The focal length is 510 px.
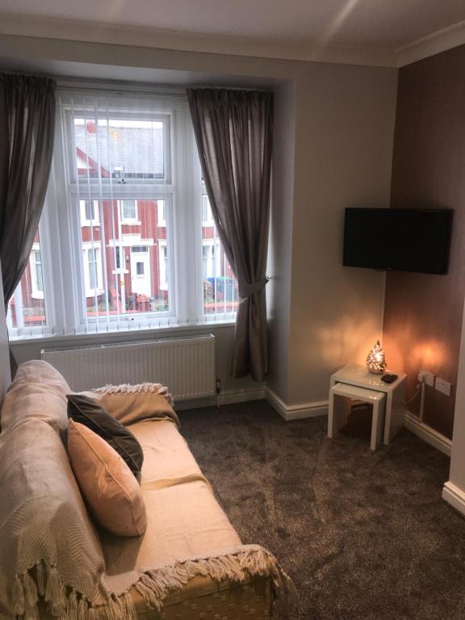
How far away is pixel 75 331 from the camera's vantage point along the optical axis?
3.69 meters

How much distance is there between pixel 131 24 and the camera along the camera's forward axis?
2.93 meters

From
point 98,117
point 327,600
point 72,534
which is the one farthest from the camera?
point 98,117

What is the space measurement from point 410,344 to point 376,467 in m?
0.96

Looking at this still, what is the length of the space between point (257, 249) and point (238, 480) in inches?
66.6

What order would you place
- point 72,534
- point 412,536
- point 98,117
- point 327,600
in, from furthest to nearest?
point 98,117, point 412,536, point 327,600, point 72,534

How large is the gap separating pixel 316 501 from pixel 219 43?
2777 millimetres

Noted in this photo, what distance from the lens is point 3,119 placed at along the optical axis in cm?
318

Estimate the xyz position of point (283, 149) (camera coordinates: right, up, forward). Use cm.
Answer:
(36, 113, 364)

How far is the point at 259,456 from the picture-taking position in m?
3.34

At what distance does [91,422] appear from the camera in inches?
82.5

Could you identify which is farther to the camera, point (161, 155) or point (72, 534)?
point (161, 155)

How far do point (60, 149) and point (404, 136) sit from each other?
2.35 metres

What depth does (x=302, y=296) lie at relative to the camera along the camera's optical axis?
373cm

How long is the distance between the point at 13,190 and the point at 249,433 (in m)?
2.26

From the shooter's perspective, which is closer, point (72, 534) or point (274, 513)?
point (72, 534)

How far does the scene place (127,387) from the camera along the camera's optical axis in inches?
115

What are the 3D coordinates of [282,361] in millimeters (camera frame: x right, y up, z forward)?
(383, -389, 3908)

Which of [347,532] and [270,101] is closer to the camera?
[347,532]

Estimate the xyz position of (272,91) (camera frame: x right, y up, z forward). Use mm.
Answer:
(288, 1575, 3711)

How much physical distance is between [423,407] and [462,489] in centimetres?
89

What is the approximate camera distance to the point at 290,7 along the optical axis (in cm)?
267

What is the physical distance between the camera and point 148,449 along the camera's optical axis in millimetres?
2521
